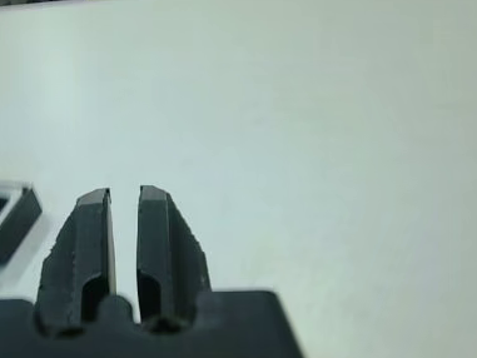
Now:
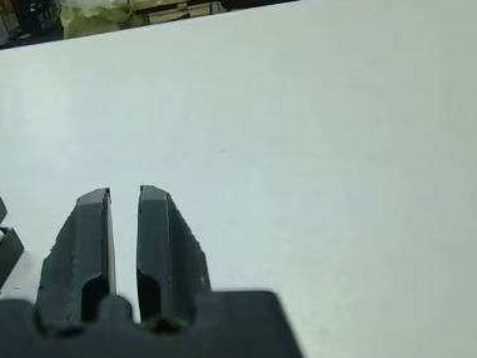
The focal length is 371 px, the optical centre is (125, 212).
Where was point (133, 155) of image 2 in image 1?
[156, 124]
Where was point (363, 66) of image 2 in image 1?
[408, 50]
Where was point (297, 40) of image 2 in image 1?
[337, 17]
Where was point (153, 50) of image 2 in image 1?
[182, 17]
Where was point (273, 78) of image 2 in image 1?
[310, 54]
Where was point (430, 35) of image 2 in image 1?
out of view
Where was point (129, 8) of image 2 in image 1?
out of view
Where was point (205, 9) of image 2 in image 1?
out of view
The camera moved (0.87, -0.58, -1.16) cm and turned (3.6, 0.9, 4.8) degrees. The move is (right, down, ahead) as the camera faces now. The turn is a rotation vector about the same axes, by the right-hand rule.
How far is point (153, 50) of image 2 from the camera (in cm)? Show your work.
Same point in image 1: (182, 17)
Lens distortion: small
Corrected for the turn = (182, 17) rotated by (-3.6, -0.9, -4.8) degrees = (159, 42)
Shift in y = 42 - 50 = -8 px, too small to triangulate
Depth by eye ~ 53.8 cm
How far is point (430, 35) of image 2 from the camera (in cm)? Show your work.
Same point in image 1: out of view, so can't triangulate
Depth by eye ~ 37.8 cm
